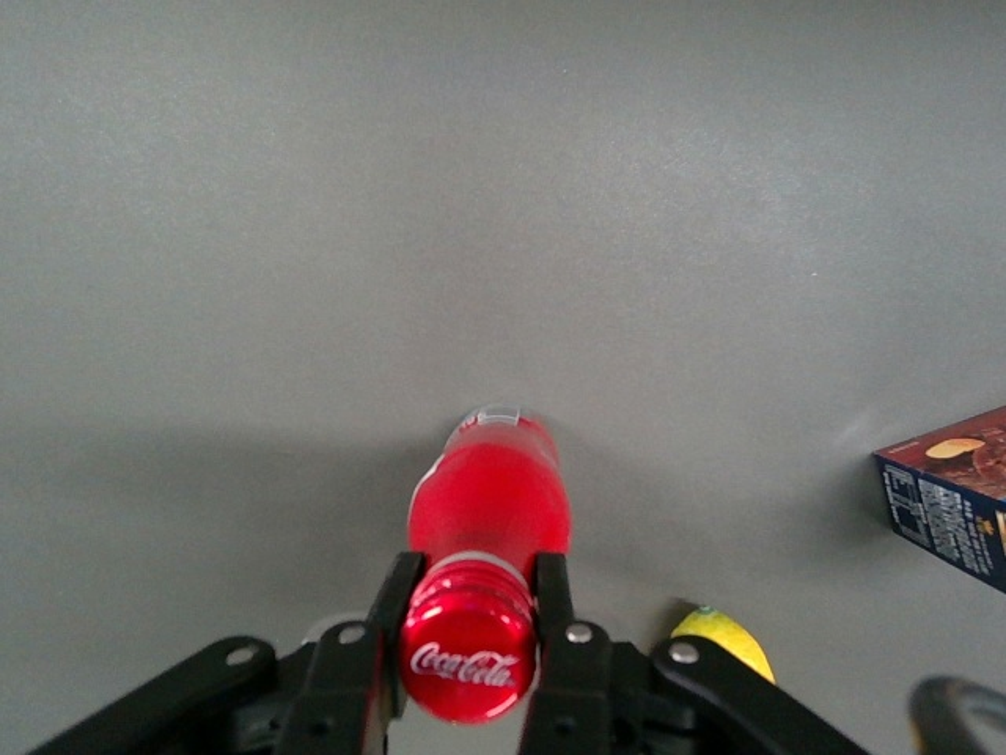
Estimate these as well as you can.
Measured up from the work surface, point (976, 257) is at 0.00 m.
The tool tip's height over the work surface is 0.14 m.
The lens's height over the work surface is 0.29 m.
